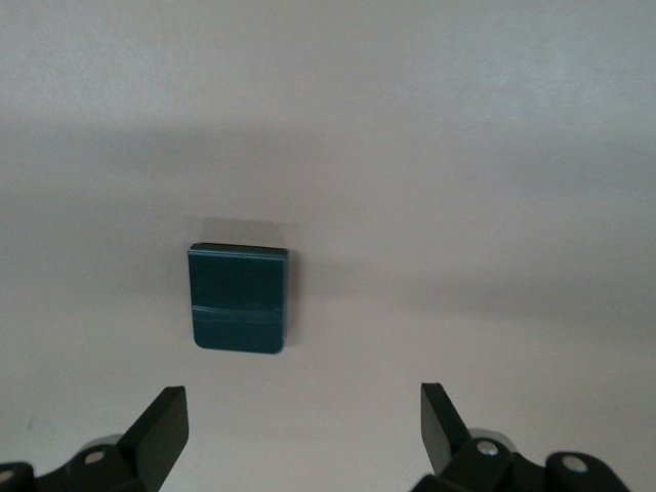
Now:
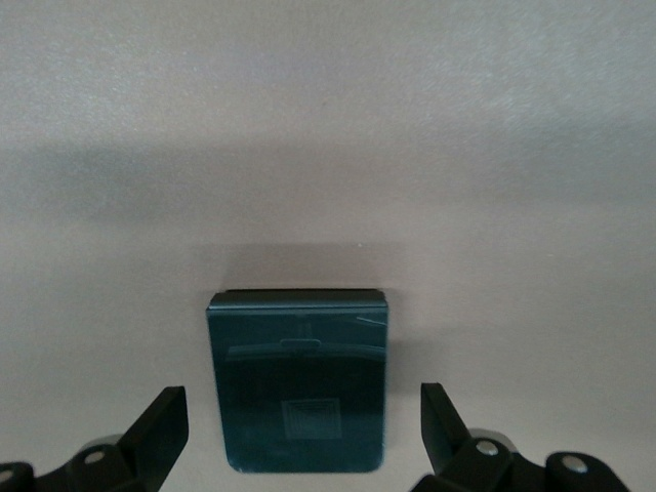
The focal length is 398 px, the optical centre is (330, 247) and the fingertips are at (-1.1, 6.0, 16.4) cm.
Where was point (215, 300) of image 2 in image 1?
[193, 246]
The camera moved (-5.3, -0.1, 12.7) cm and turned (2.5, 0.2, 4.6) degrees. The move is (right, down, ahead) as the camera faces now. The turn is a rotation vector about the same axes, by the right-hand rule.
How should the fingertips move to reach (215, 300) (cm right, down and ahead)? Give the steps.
Same point in image 1: (193, 246)
Lens distortion: small
Corrected for the turn = (193, 246) rotated by (-2.5, -0.2, -4.6) degrees = (192, 274)
Disparity in y = 274 - 300 = -26 px
Pixels from centre = 274 - 247 = 27 px
Depth = (focal length × move down - pixels from centre × move ahead) / disparity = (398 × (-0.1) - 27 × 12.7) / (-26) = (-39.8 - 342.9) / (-26) = -382.7 / (-26) = 14.7 cm
Right of the camera = (x - centre x) × depth / focal length = (215 - 330) × 14.7 / 398 = -4.2 cm
Down from the camera = (y - centre y) × depth / focal length = (300 - 247) × 14.7 / 398 = 2.0 cm
Offset = (right, down, depth) - fingertips = (-4.2, 2.0, 14.7) - (-1.1, 6.0, 16.4) = (-3.1, -4.0, -1.7) cm
Between the fingers? no
